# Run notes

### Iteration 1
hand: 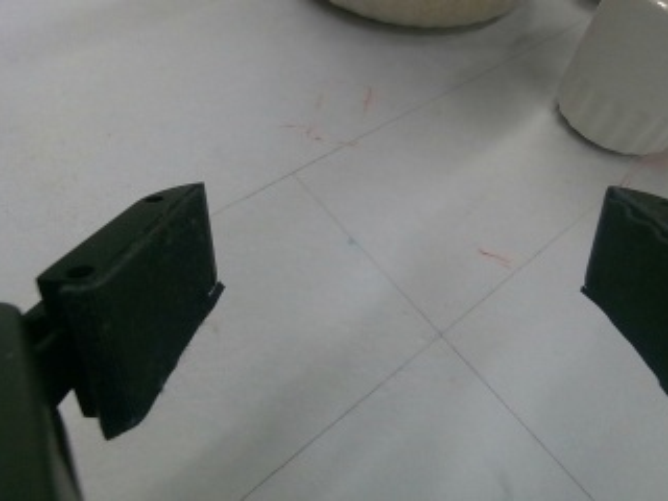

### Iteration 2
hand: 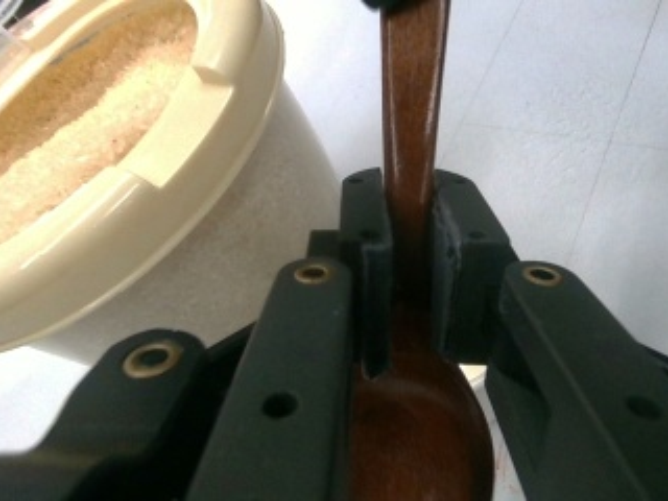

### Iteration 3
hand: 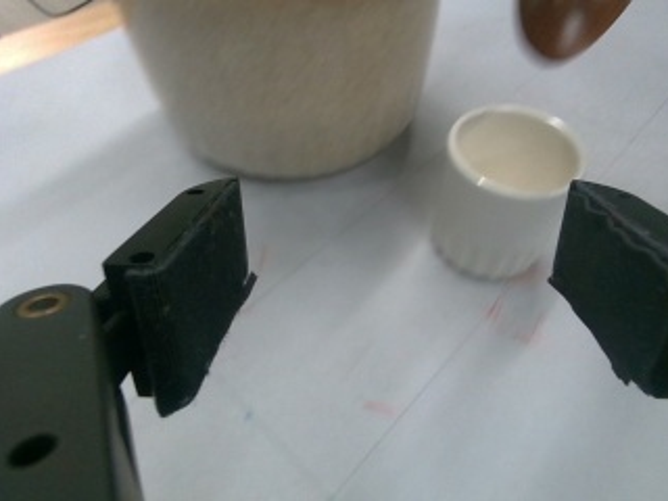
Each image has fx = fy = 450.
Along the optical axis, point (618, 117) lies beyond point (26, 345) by 25.5 centimetres.
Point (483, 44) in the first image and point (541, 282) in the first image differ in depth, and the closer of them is point (541, 282) in the first image.
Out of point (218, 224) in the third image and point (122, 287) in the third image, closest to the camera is point (122, 287) in the third image.
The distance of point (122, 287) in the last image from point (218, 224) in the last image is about 2.6 centimetres.
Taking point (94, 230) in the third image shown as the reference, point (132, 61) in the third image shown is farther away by 10.6 centimetres.
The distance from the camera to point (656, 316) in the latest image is 7.5 centimetres.
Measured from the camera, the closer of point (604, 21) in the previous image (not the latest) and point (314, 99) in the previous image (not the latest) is point (604, 21) in the previous image (not the latest).
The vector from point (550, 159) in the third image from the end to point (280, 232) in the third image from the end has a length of 13.1 centimetres.
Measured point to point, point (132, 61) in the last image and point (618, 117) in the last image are 38.0 centimetres apart.
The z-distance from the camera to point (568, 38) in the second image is 29.8 centimetres.
